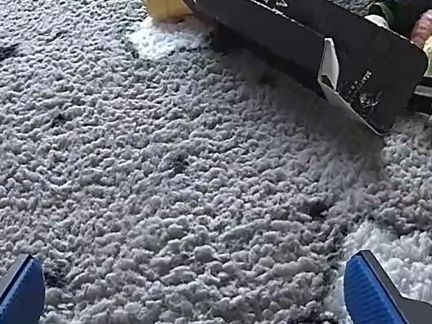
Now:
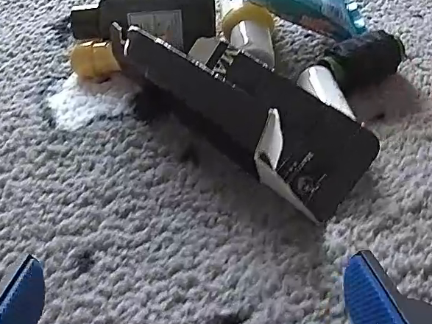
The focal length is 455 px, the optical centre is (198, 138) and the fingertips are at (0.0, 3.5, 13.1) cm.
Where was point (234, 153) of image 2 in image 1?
[303, 78]
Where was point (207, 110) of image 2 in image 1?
[276, 47]
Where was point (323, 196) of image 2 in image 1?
[382, 109]
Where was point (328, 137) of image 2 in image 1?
[389, 56]
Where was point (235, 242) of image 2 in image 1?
[314, 146]
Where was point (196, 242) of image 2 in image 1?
[280, 147]
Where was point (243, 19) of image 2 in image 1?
out of view
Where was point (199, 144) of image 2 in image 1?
[273, 72]
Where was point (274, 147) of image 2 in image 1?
[333, 70]
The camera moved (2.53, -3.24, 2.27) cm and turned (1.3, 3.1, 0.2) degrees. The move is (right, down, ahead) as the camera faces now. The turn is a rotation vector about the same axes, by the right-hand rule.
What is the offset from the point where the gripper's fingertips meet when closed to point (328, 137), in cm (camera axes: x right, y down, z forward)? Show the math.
In image 1: (389, 56)
Lens distortion: too large to triangulate
Depth by eye: about 17.1 cm
Right of the camera = (x - centre x) * depth / focal length = (328 - 198) * 17.1 / 455 = 4.9 cm
Down from the camera = (y - centre y) * depth / focal length = (137 - 138) * 17.1 / 455 = 0.0 cm
From the fingertips = (right, down, depth) - fingertips = (4.9, 0.0, 17.1) - (0.0, 3.5, 13.1) = (4.9, -3.5, 4.0) cm
Between the fingers? no
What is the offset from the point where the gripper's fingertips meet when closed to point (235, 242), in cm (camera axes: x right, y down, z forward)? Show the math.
In image 1: (314, 146)
Lens distortion: small
Corrected for the turn = (314, 146) rotated by (-1.3, -3.1, -0.2) degrees = (288, 156)
Parallax in y = 156 - 242 = -86 px
Pixels from centre = 156 - 138 = 18 px
Depth = (focal length * move down - pixels from centre * move ahead) / parallax = (455 * (-3.24) - 18 * 2.27) / (-86) = (-1474.2 - 40.86) / (-86) = -1515.06 / (-86) = 17.6 cm
Right of the camera = (x - centre x) * depth / focal length = (235 - 198) * 17.6 / 455 = 1.4 cm
Down from the camera = (y - centre y) * depth / focal length = (242 - 138) * 17.6 / 455 = 4.0 cm
From the fingertips = (right, down, depth) - fingertips = (1.4, 4.0, 17.6) - (0.0, 3.5, 13.1) = (1.4, 0.5, 4.5) cm
Between the fingers? no
